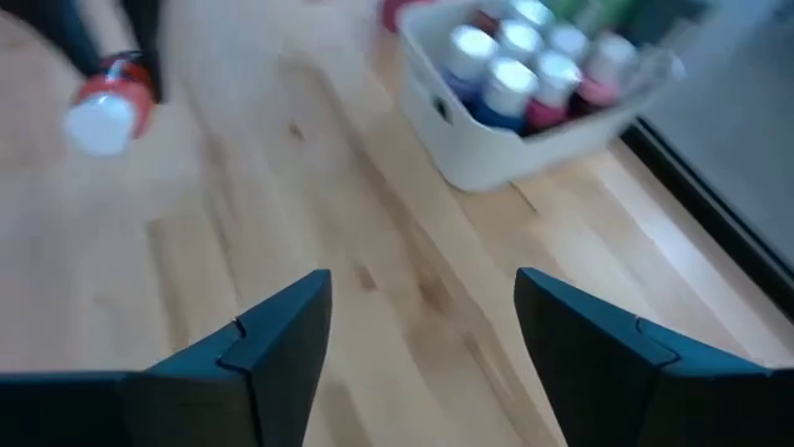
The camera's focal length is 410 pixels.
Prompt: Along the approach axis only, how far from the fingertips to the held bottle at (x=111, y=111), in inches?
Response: Something like 4.3 inches.

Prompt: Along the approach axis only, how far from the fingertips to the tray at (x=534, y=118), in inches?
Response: Something like 7.4 inches.

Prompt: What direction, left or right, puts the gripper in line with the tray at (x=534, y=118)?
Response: Right, that's it.

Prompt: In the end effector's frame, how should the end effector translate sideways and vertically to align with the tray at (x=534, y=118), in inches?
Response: To center the tray at (x=534, y=118) on the tool axis, the gripper moves 3.3 inches to the right and 0.9 inches up.

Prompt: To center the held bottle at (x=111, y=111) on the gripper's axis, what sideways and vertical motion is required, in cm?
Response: The alignment correction needed for the held bottle at (x=111, y=111) in the end effector's frame is 15.2 centimetres to the left and 3.6 centimetres up.

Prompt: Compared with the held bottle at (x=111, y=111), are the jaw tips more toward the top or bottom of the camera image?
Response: The jaw tips are nearer the bottom of the camera image than the held bottle at (x=111, y=111).

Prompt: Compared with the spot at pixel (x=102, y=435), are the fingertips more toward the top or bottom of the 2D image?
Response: The fingertips are closer to the top edge than the spot at pixel (x=102, y=435).

